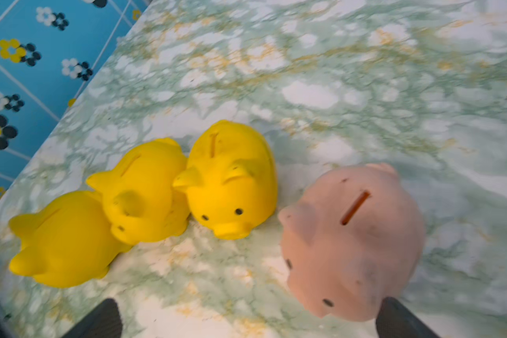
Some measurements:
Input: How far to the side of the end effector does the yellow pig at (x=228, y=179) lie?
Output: Left: 0.014 meters.
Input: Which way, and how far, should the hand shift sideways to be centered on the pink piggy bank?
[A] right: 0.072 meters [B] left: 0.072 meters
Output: [A]
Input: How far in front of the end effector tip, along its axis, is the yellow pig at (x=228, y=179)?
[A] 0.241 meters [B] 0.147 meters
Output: [B]
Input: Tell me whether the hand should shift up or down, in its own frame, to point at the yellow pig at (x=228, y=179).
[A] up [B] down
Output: [B]
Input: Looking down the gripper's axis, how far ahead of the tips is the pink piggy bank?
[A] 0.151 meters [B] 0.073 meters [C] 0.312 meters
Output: [B]
